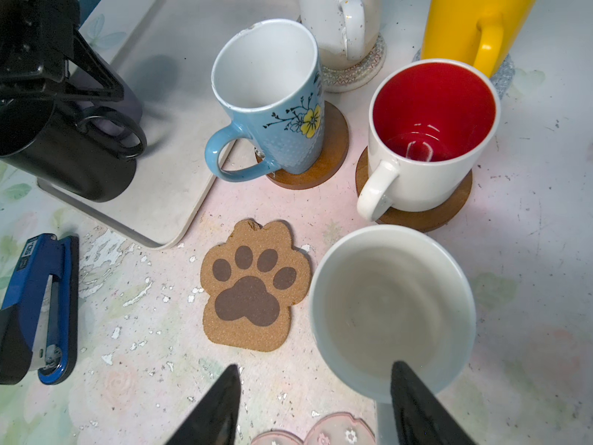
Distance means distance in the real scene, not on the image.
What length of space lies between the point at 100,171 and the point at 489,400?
441 mm

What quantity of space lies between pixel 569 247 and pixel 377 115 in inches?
7.83

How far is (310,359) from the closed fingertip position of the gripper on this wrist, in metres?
0.147

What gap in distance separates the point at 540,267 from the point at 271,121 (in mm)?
251

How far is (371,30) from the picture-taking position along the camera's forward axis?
27.2cm

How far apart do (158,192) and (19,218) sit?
0.220m

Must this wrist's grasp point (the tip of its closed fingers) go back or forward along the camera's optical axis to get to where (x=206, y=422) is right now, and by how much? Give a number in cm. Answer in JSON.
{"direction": "back", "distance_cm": 2.5}

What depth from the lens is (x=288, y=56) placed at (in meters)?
0.213

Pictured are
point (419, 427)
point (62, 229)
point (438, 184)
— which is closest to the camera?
point (419, 427)

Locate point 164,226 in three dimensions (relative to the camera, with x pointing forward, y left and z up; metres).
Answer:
(0.311, 0.156, -0.006)

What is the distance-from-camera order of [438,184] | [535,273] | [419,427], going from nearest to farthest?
[419,427] → [438,184] → [535,273]

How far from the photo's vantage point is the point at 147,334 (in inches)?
10.73

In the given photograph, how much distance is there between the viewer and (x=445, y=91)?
0.635 ft

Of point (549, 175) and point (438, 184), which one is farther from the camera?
point (549, 175)

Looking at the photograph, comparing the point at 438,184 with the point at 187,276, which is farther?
the point at 187,276

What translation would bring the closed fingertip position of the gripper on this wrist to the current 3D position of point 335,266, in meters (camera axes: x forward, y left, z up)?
(0.057, -0.019, 0.029)

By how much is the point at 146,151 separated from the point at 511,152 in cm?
43.5

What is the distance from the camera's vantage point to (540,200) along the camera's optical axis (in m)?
0.218

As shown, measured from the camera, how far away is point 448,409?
18.7cm

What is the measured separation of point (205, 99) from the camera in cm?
36.2

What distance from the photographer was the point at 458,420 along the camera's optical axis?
0.183 metres

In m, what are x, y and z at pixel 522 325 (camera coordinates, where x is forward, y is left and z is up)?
(0.192, -0.187, -0.079)

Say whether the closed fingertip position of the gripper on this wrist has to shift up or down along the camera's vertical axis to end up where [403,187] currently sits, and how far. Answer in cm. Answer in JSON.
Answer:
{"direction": "up", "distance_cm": 7.9}

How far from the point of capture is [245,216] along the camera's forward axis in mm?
291

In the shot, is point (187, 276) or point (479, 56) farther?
point (187, 276)

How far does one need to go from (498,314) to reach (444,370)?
128 millimetres

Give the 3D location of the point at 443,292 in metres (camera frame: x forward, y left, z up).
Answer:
(0.139, -0.086, -0.038)
